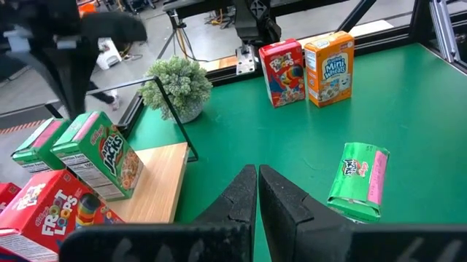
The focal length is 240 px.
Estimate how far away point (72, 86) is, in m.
0.264
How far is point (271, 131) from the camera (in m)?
0.456
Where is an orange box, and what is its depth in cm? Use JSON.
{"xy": [330, 49], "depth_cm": 39.8}
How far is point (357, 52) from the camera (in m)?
0.570
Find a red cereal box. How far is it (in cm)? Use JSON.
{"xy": [281, 55], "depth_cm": 43.5}
